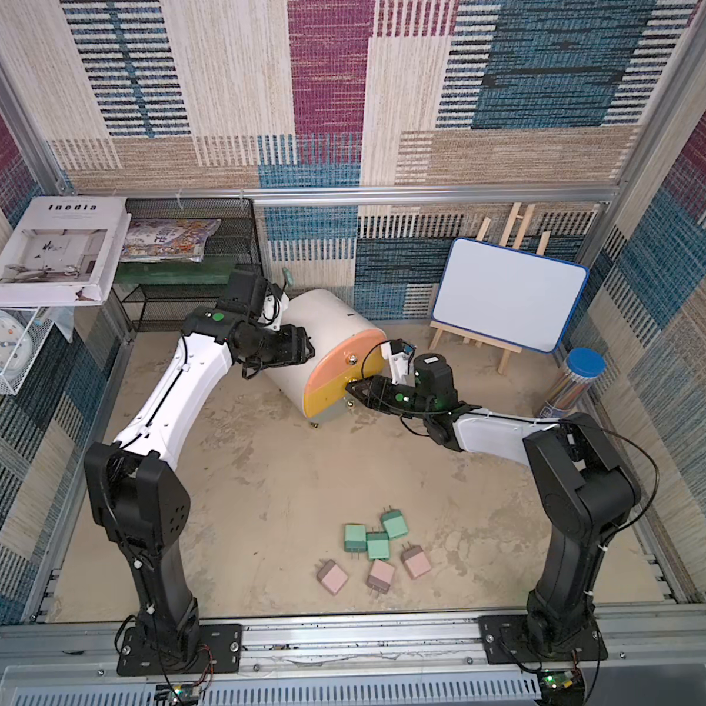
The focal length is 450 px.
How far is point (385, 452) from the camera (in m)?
0.99
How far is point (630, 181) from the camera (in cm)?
92.9
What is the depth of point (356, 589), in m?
0.81
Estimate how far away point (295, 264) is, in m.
1.12
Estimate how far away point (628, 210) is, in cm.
96.5
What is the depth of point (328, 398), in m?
0.92
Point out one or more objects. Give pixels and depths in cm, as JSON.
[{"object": "green plug cube one", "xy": [395, 526], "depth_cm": 86.5}, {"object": "blue lid pencil canister", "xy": [583, 365], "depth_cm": 87.6}, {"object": "white board on easel", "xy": [526, 300], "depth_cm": 98.9}, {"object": "green plug cube two", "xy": [355, 540], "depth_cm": 84.3}, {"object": "green plug cube three", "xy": [378, 542], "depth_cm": 84.6}, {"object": "black wire shelf rack", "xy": [150, 295], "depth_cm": 117.0}]
